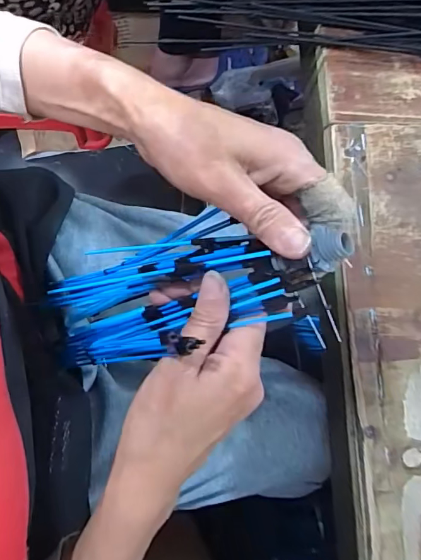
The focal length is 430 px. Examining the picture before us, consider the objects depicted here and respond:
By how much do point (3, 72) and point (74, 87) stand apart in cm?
6.1

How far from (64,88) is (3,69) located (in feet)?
0.172

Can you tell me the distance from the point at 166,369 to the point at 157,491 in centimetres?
6.7

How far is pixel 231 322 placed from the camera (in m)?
0.265

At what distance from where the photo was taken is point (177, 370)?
249mm

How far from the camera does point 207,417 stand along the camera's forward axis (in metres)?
0.248

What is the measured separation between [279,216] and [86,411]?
0.319 metres

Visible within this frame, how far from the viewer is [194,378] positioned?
247 millimetres

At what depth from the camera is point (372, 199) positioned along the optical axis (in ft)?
1.305

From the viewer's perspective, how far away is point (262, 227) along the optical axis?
0.761 feet

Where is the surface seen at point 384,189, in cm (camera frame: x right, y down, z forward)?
(13.8, -8.0, 40.1)

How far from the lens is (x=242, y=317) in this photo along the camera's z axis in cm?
26.4

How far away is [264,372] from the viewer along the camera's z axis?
0.480 meters

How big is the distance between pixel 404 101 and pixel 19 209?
0.376 m

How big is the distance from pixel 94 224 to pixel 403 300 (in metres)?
0.283

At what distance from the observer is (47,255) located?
0.411 meters

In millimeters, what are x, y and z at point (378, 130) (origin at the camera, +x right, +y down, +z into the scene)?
(137, -134, 406)

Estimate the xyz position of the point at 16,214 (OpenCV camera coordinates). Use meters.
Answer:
(-0.206, -0.070, 0.419)
